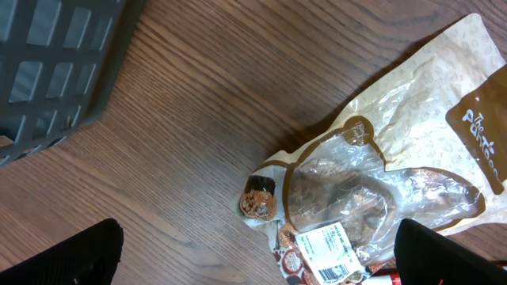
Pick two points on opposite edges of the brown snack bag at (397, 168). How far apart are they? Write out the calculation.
Actual size ≈ 13.1 cm
Edge pixels: (350, 102), (445, 234)
Size in the image = √((445 − 350)² + (234 − 102)²) = 163 px
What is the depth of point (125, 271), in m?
0.292
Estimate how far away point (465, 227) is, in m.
0.202
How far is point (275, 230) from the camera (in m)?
0.213
